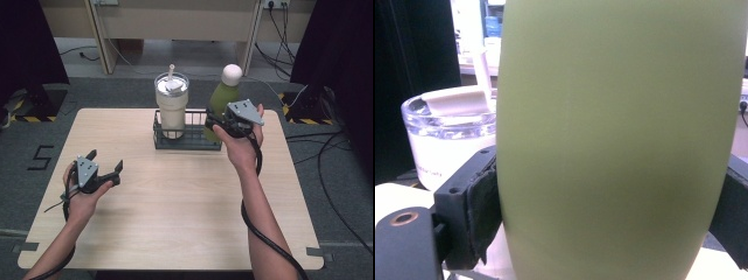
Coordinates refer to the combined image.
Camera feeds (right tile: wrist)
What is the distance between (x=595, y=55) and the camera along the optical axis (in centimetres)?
5.0

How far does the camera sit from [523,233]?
73 mm

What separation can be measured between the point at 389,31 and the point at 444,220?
1460mm

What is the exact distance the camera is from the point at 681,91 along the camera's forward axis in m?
0.051

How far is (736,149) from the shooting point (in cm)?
136.3

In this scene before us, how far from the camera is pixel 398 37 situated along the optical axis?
1.208 m

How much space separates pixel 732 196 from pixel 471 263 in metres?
0.080

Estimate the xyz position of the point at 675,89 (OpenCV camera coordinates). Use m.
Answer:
(0.023, -0.010, 0.051)

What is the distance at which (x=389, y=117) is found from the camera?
4.312 ft

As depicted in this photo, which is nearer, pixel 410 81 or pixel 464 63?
pixel 410 81

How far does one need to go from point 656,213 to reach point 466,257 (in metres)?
0.054

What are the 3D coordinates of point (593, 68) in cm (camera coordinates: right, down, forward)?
(0.7, -1.4, 5.1)

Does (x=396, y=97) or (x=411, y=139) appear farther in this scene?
(x=396, y=97)

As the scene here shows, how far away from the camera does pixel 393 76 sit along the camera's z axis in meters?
1.302

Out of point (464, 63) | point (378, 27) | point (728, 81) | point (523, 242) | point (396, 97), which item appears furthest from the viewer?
point (464, 63)

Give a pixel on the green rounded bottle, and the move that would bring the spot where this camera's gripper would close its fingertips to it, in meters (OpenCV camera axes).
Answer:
[621, 140], offset (-0.003, -0.006, -0.058)

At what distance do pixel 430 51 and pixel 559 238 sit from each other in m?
1.437

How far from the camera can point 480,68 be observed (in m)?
0.227
